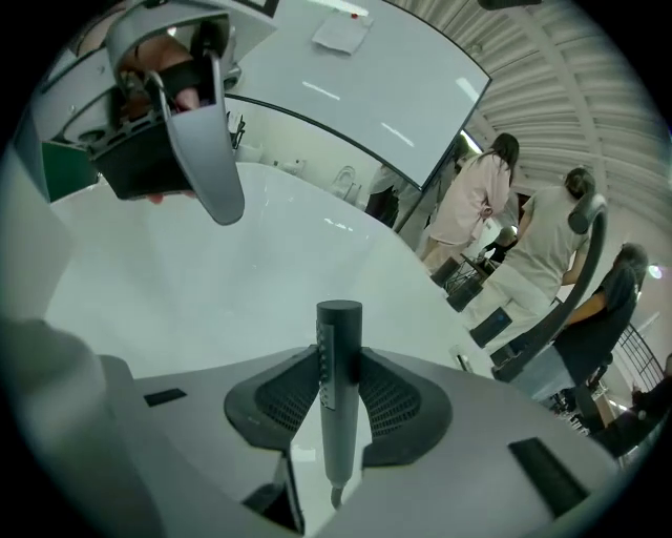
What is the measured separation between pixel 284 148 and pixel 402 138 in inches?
121.99

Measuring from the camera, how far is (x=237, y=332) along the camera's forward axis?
1.488 ft

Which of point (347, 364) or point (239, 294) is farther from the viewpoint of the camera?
point (239, 294)

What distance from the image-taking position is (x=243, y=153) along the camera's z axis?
2148 millimetres

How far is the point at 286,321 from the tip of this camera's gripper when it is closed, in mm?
526

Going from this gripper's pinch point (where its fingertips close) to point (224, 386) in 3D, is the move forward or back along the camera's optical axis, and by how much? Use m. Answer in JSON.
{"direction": "back", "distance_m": 0.058}

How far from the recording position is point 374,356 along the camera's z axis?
8.9 centimetres

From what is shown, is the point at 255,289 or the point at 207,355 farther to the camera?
the point at 255,289

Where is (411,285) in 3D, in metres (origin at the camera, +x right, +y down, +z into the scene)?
(0.212, 0.043, 0.444)

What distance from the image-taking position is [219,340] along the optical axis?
0.40 metres

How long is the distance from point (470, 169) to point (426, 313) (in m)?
0.95

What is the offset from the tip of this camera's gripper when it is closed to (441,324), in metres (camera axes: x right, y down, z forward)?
(0.235, 0.067, 0.203)

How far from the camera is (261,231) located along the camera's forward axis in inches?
24.81

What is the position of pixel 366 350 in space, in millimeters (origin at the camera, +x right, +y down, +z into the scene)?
(18, 53, 98)

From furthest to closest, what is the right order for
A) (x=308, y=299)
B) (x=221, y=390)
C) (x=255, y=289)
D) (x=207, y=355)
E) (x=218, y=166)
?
(x=308, y=299)
(x=255, y=289)
(x=207, y=355)
(x=218, y=166)
(x=221, y=390)

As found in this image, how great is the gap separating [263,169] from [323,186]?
2.94 metres

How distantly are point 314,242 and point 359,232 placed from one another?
21.7cm

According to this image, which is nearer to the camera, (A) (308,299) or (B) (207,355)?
(B) (207,355)

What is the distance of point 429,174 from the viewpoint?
658mm

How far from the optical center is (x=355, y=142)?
0.58 meters

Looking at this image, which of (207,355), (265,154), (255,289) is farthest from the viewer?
(265,154)

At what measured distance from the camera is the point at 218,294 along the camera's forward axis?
0.47m

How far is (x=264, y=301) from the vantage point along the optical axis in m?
0.58

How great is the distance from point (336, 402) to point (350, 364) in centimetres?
3.5

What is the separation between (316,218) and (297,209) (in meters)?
0.09

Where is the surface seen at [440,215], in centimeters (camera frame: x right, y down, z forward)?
(61.7, -33.5, 84.5)

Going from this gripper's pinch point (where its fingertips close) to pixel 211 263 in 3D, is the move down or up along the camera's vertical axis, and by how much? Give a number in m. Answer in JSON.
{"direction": "up", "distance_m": 0.078}
